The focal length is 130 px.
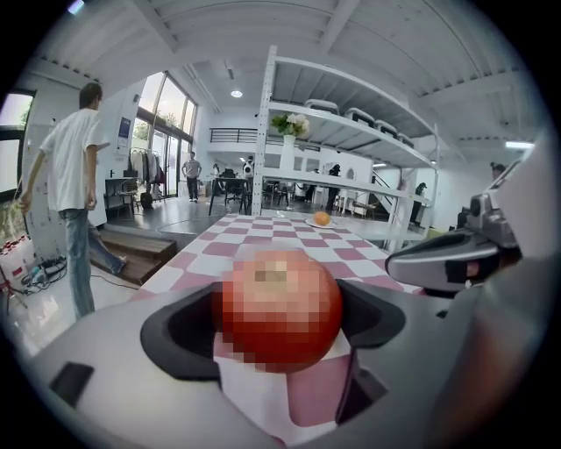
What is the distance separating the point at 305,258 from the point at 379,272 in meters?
0.289

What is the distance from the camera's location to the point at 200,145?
453.3cm

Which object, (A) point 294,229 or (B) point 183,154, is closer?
(A) point 294,229

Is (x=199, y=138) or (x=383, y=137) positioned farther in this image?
(x=199, y=138)

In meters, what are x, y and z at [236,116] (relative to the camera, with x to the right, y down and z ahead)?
(-2.024, -4.886, 4.992)

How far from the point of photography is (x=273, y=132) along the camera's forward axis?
1126 mm

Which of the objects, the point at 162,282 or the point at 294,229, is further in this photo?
the point at 294,229

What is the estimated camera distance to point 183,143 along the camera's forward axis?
384.0 centimetres

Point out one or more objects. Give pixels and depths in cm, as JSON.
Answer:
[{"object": "apple", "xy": [280, 308], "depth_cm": 6.3}]

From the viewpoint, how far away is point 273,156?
5851mm

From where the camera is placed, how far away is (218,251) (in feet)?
1.016

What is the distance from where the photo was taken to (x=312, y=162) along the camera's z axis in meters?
6.517

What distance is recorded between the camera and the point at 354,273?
26.1 centimetres

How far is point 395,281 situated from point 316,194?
5.726 metres

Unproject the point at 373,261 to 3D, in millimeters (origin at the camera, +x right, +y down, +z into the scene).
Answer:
(256, 109, 310)

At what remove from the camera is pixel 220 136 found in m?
5.192

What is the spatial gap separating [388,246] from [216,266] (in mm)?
2484

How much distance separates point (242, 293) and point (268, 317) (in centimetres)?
2.0
